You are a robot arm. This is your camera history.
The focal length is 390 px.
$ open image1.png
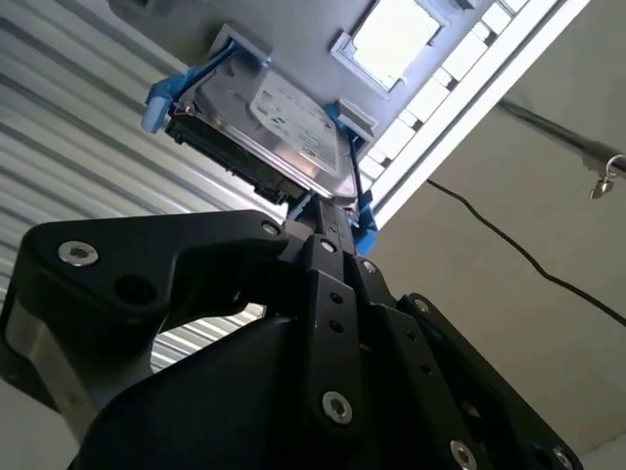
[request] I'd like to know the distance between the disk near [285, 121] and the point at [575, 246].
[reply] 57.5 inches.
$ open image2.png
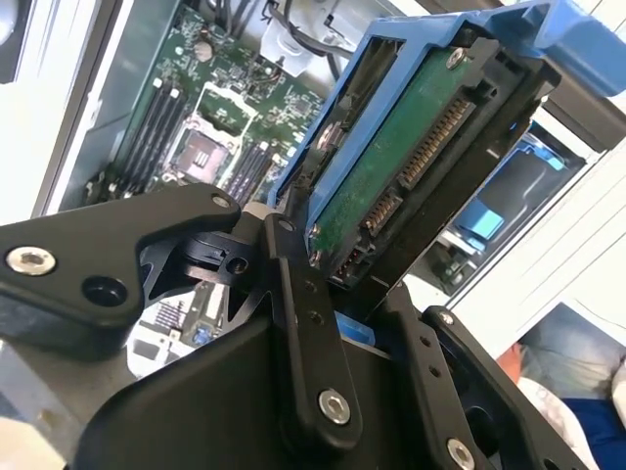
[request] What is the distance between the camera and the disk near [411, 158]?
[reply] 4.0 inches.
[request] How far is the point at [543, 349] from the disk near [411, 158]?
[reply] 45.4 inches.
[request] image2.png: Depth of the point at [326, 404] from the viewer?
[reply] 2.6 inches.
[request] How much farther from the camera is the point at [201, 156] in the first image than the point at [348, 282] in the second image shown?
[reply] 8.5 inches.
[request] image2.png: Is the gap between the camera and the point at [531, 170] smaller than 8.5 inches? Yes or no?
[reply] No.
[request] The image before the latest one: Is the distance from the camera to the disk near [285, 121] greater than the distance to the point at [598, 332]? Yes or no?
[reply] No.
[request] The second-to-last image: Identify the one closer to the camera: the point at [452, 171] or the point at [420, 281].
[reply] The point at [452, 171].
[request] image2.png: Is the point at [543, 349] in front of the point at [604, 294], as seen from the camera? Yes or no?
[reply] No.
